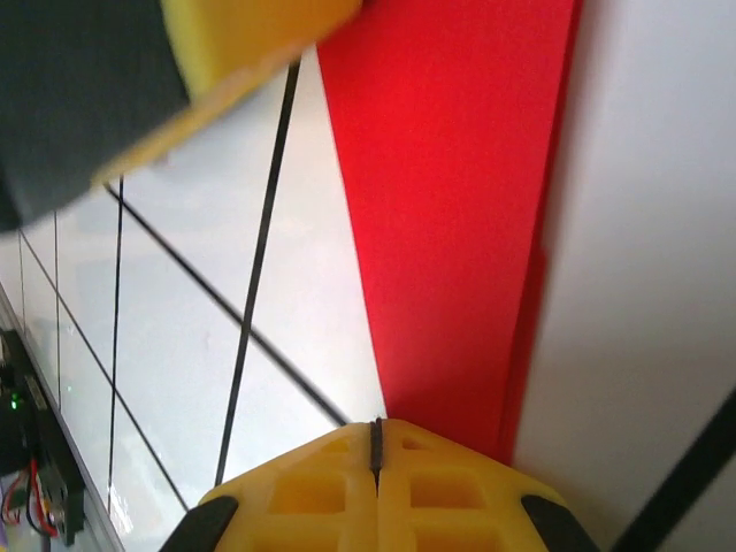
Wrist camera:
Could you figure out which of the point at (306,285) and the point at (618,451) is farther away?
the point at (306,285)
Distance of the point at (331,460) from the lens?
7.4 centimeters
Can you tell if the point at (273,294) is closer to the camera than the point at (124,214)? True or false?
true
What's the depth of the point at (25,276) in this frame?
35.5 centimeters
What's the camera's distance to the point at (281,16)?
7.0 centimeters
how far the point at (273,294) from the point at (25,276)
33.9 centimeters
